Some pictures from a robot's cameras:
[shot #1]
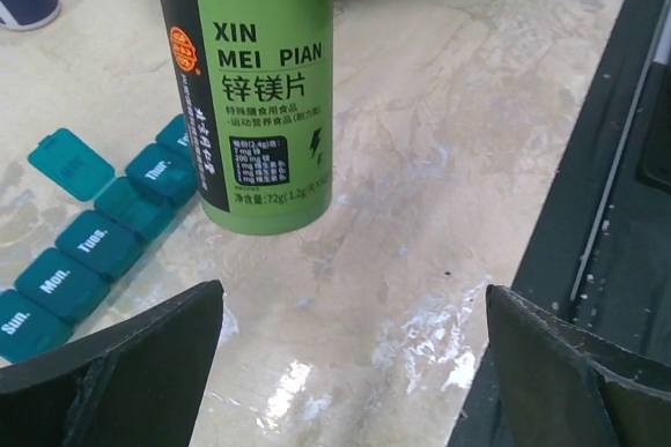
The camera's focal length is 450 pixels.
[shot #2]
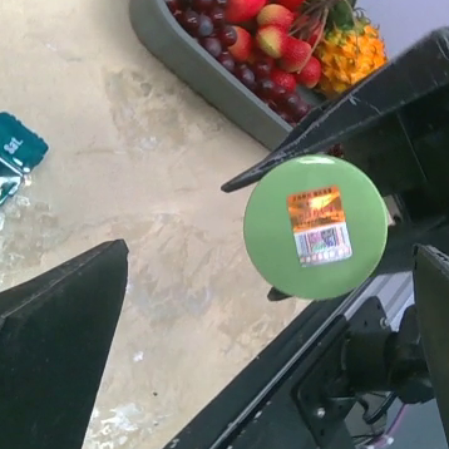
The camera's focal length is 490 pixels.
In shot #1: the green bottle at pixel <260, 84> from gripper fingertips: 72 mm
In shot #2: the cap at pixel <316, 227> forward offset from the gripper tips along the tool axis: 15 mm
